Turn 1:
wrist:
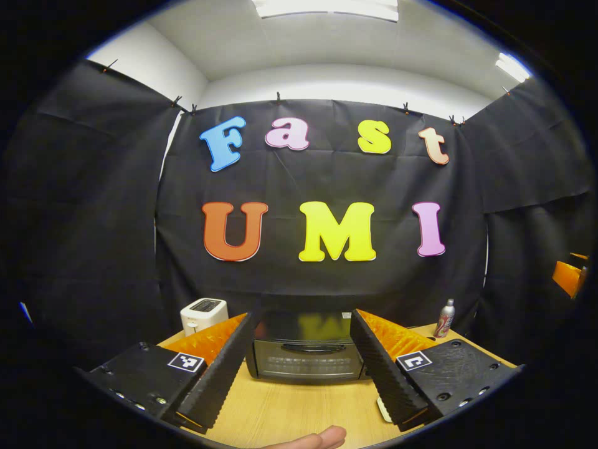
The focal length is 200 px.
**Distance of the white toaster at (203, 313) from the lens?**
55.3 centimeters

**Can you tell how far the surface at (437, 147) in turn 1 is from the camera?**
90.8 centimeters

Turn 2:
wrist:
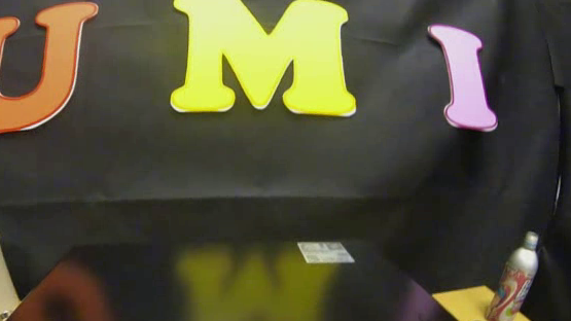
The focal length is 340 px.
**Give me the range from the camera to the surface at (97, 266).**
23.4 centimeters

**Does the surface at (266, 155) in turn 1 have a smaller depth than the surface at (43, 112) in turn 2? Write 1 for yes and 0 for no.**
0

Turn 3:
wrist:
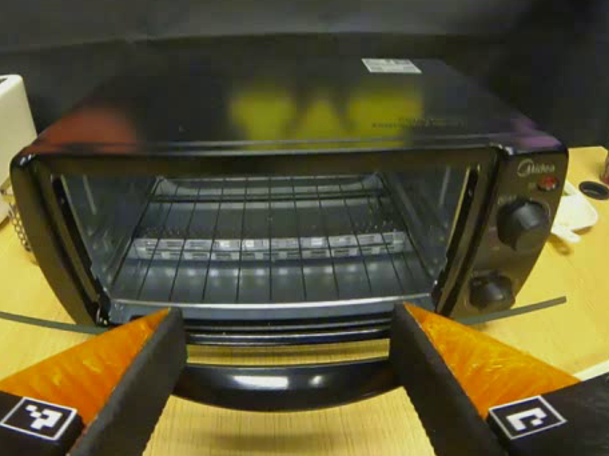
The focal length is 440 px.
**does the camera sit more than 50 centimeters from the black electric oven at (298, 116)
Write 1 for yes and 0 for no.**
0

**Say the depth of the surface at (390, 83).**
31.7 centimeters

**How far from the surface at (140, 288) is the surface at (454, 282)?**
23.8 centimeters

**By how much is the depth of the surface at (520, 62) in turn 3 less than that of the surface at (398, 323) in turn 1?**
12.2 centimeters

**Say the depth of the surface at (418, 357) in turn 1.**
5.8 centimeters

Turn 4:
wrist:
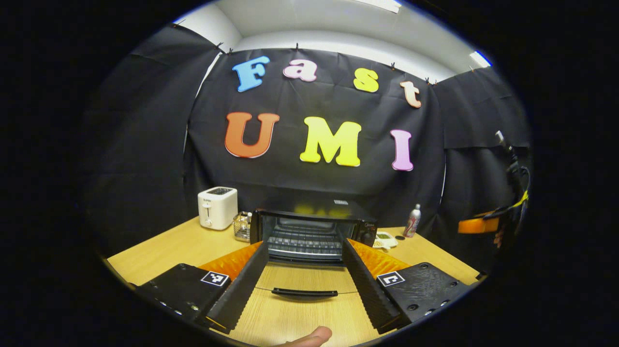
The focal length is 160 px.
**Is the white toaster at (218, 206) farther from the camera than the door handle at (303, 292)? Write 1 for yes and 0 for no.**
1

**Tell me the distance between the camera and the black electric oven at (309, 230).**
57.1 centimeters

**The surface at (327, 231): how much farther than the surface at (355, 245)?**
44.8 centimeters

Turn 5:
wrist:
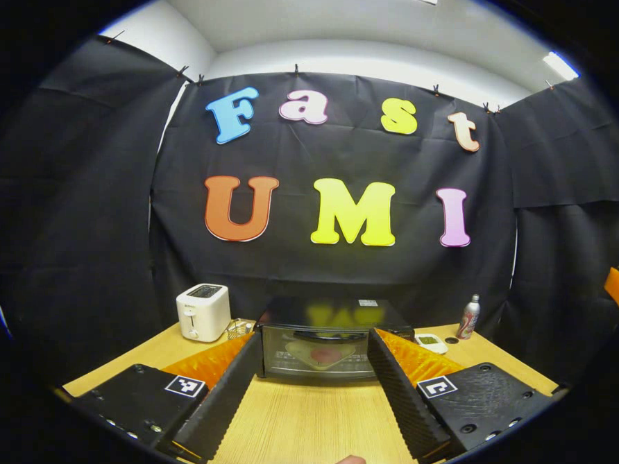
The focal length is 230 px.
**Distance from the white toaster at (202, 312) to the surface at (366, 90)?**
133.1 centimeters

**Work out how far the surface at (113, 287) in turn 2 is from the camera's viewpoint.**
20.2 centimeters

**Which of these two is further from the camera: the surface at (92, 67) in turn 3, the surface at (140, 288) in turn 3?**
the surface at (92, 67) in turn 3

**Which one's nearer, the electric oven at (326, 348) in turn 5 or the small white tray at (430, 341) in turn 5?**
the electric oven

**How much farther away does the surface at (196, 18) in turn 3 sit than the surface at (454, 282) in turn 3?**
27.1 centimeters

